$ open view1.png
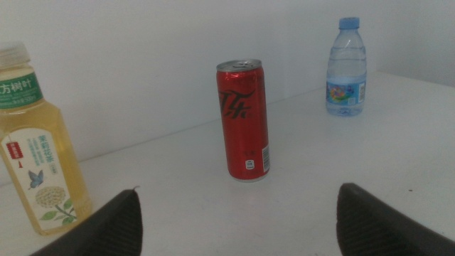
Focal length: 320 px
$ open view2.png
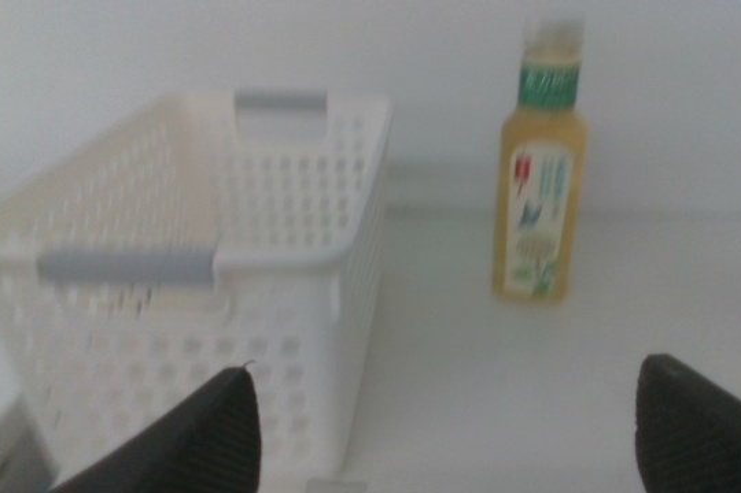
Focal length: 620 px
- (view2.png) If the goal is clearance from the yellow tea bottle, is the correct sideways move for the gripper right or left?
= left
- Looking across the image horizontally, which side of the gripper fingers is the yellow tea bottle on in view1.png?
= left
